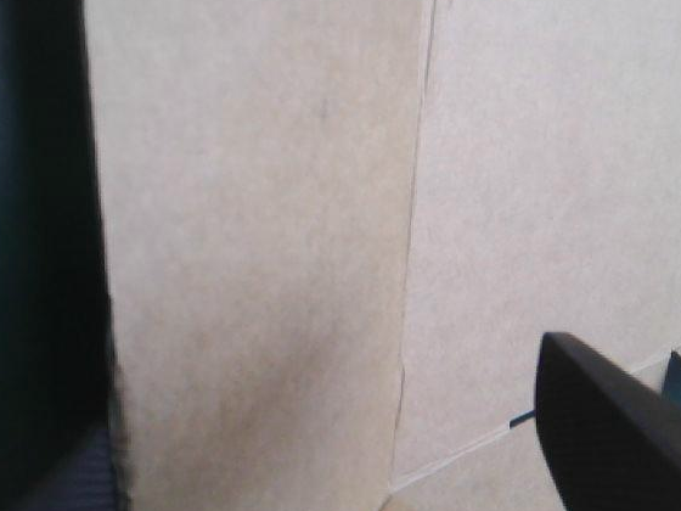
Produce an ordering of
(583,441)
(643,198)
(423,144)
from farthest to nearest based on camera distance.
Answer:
(643,198)
(423,144)
(583,441)

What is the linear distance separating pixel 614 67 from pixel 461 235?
95 mm

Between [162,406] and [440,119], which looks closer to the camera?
[162,406]

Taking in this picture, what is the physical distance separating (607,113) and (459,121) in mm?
82

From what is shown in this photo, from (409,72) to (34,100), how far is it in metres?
0.089

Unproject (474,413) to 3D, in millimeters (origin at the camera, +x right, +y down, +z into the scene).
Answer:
(48, 57, 219)

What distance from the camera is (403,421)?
0.196m

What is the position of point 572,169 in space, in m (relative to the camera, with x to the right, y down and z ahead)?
(0.086, -0.032, 0.221)

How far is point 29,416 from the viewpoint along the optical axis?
12.3cm

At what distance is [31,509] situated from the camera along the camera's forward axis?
7.0 cm

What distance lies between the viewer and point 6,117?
107 millimetres

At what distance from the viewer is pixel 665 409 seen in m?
0.088

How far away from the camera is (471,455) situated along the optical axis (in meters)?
0.224

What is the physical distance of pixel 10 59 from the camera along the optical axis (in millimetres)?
105

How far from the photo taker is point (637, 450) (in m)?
0.083

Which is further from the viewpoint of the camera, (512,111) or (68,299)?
(512,111)

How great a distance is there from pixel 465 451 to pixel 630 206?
12.5cm

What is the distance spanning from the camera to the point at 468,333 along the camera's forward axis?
0.207 m

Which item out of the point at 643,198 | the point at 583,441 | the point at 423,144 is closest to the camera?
the point at 583,441

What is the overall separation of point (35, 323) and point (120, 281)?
0.025m

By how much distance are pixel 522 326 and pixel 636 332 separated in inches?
3.69

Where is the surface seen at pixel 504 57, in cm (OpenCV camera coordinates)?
(5.1, -6.2, 18.4)

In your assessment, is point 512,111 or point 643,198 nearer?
point 512,111
